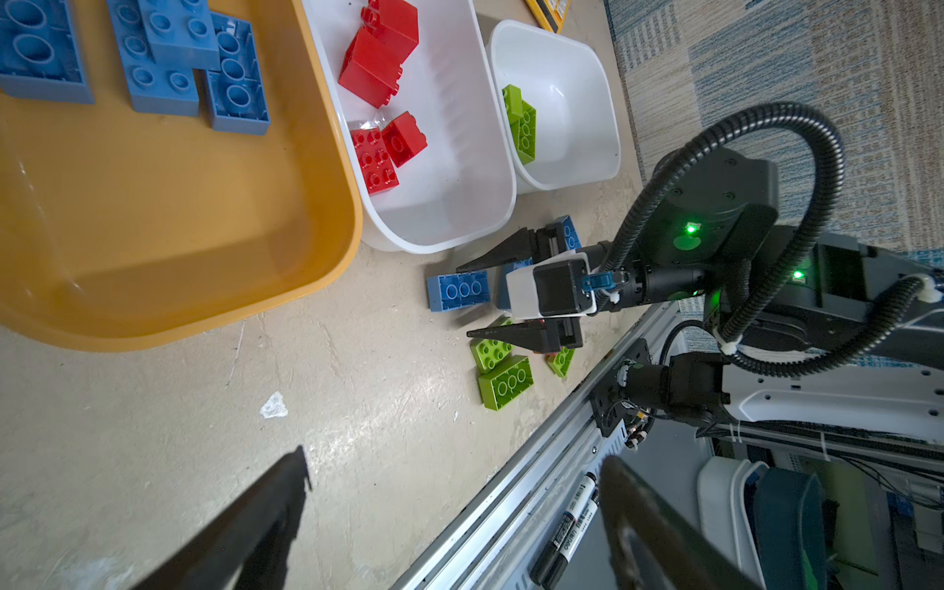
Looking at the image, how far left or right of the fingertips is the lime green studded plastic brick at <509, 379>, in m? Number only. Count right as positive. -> 0.064
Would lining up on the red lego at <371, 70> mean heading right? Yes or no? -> No
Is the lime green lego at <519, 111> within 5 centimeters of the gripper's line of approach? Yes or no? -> No
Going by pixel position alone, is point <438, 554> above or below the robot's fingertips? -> Below
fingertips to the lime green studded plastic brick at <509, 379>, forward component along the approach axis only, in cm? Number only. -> 21.2
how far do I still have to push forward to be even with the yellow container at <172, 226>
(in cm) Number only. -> 13.9
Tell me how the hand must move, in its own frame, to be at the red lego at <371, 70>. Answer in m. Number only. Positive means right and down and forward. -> -0.061, -0.113, 0.250
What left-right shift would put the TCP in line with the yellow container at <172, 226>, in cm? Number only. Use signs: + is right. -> -17.2
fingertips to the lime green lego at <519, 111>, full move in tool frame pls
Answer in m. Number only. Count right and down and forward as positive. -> 0.082, -0.085, 0.362
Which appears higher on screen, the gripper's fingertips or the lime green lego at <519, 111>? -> The lime green lego at <519, 111>
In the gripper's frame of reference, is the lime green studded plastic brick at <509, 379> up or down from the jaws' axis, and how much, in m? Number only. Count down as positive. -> 0.156
